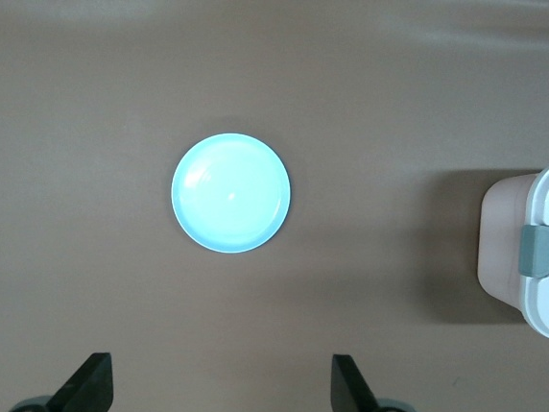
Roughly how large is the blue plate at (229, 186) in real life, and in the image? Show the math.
Actual size ≈ 18.6 cm
Edge pixels: (231, 133), (231, 253)
Apparent size = 253 − 133 = 120 px
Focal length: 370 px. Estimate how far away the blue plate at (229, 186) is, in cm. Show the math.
Distance = focal length × actual size ÷ apparent size = 370 × 18.6 ÷ 120 = 57.4 cm
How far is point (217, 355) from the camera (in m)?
0.627
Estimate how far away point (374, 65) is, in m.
0.580
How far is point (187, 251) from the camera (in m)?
0.608
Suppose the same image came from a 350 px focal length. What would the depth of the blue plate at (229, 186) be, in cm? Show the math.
Distance = focal length × actual size ÷ apparent size = 350 × 18.6 ÷ 120 = 54.3 cm
